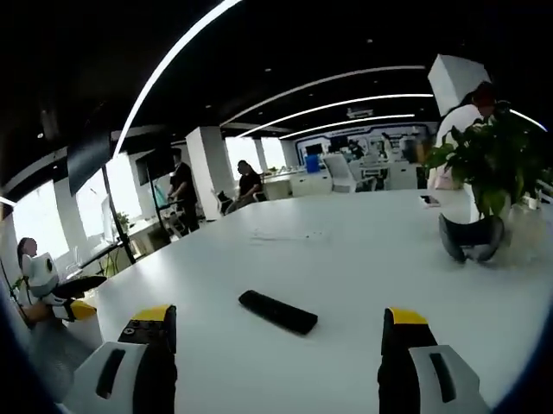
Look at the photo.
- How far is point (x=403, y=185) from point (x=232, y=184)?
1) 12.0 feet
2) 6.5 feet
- 1) 12.0 feet
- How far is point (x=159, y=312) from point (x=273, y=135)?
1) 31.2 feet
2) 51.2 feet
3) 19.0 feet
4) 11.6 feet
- 3) 19.0 feet
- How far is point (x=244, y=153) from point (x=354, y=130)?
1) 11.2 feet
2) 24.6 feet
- 1) 11.2 feet
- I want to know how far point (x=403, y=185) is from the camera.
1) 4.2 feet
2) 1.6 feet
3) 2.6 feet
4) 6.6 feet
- 4) 6.6 feet
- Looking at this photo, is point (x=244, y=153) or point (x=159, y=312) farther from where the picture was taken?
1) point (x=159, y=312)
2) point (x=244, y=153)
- 2) point (x=244, y=153)
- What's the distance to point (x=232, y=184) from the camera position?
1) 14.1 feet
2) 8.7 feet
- 1) 14.1 feet
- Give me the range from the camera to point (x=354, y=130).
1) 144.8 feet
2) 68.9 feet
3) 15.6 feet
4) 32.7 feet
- 3) 15.6 feet
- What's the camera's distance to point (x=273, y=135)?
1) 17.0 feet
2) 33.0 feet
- 1) 17.0 feet
